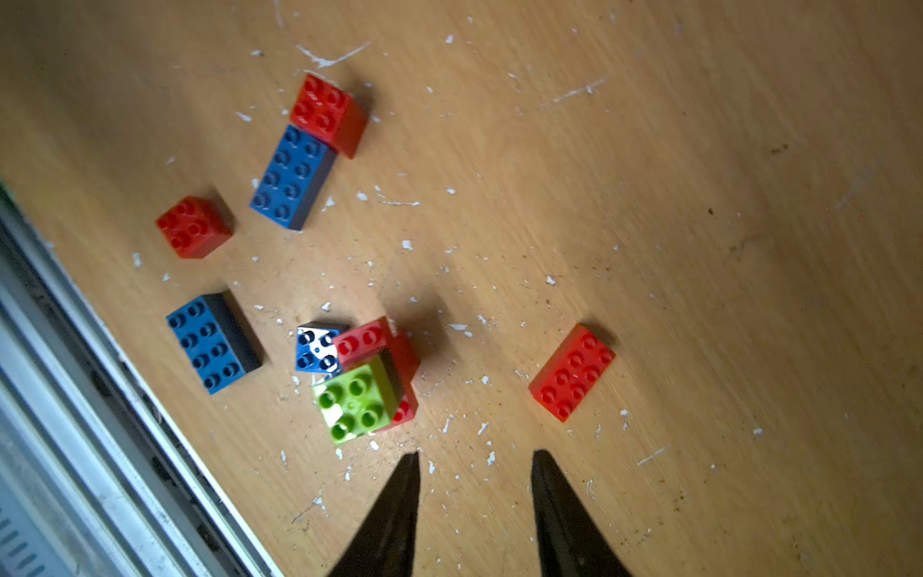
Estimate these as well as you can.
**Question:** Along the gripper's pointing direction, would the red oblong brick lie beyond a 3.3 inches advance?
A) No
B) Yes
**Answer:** B)

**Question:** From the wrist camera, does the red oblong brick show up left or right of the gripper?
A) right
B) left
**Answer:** A)

